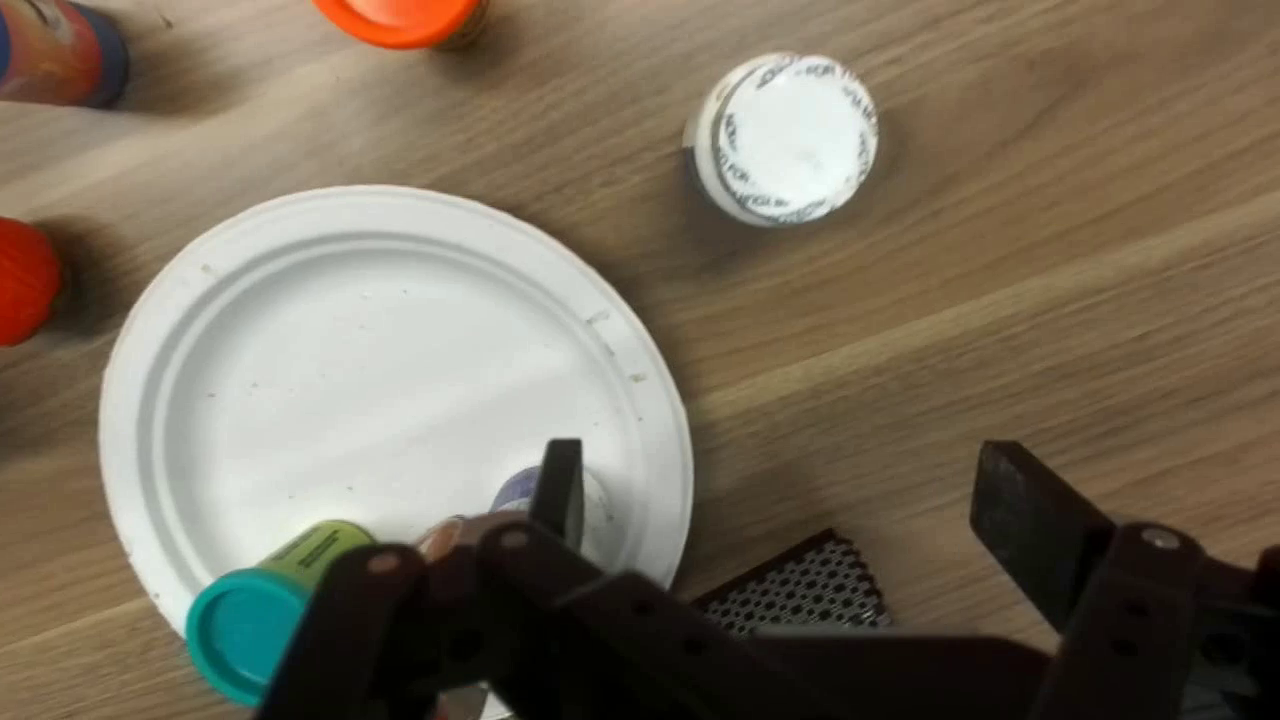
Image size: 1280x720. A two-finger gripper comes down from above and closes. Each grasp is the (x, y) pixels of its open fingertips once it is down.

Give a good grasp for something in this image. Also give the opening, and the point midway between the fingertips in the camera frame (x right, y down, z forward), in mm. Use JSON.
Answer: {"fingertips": [[769, 260], [770, 26]], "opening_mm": 64, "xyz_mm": [36, -62, 210]}

